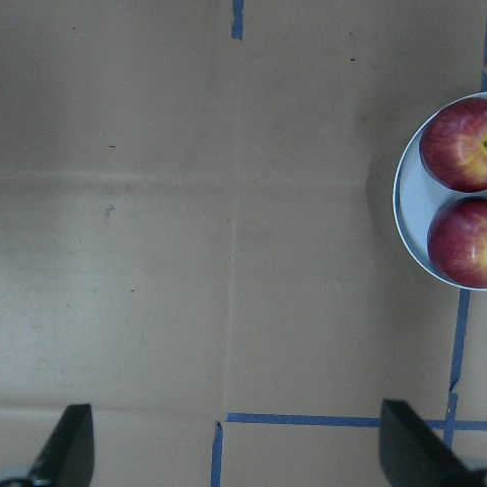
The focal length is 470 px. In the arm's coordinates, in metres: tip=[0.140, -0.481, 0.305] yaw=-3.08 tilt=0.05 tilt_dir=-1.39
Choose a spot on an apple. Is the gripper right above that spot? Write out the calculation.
Apple: at (471, 144)
Going straight down, the gripper lands at: (214, 283)
Offset right in the picture ≈ 0.207 m
Offset up in the picture ≈ 0.119 m
Picture right, in the arm's axes = (cos(yaw), sin(yaw)) = (cos(-3.08), sin(-3.08)) = (-0.998, -0.062)
Picture up, in the arm's axes = (-sin(yaw), cos(yaw)) = (0.062, -0.998)
Move = offset right × picture right + offset up × picture up = 0.207 × (-0.998, -0.062) + 0.119 × (0.062, -0.998) = (-0.199, -0.132) m
New position = tip + move = (0.140, -0.481) + (-0.199, -0.132) = (-0.059, -0.613) m
Length of the move = √((-0.199)² + (-0.132)²) = 0.239 m
Lined up (within 0.02 m)? 0.239 ≥ 0.02, so no
